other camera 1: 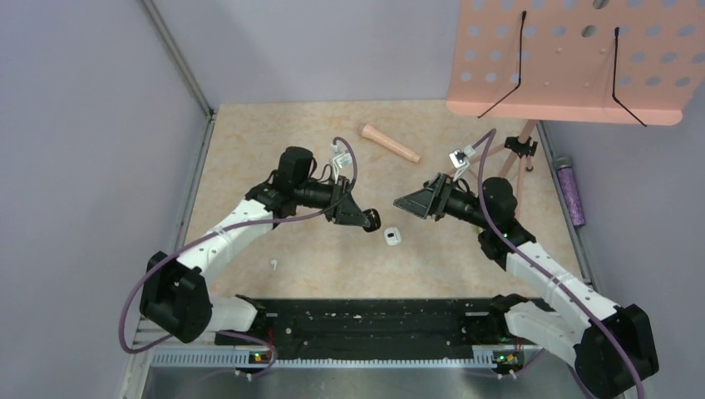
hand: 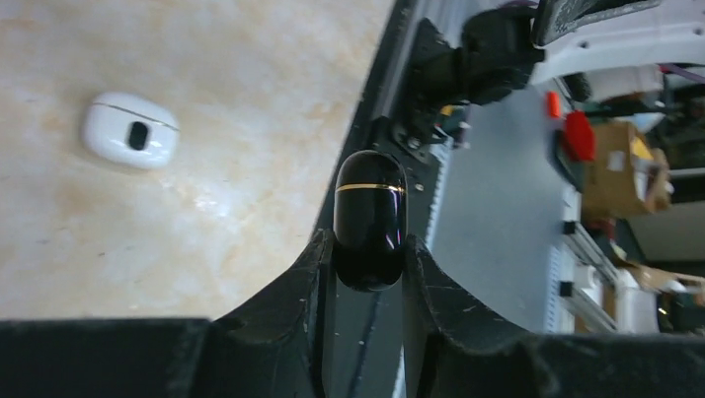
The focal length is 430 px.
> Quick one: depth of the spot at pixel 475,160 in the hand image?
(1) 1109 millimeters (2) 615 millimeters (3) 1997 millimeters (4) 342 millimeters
(2)
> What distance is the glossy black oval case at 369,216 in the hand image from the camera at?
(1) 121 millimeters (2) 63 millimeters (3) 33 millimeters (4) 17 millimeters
(1)
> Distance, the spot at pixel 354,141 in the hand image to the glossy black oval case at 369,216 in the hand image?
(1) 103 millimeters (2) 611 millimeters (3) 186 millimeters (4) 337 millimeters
(4)
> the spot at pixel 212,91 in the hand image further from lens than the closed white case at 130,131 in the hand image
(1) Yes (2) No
(1)
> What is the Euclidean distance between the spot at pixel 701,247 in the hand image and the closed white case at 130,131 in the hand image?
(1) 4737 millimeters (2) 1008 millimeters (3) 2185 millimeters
(1)
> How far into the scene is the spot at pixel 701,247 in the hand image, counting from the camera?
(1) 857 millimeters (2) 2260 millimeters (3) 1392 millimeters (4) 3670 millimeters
(4)
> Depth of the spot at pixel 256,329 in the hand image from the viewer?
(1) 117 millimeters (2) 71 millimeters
(2)
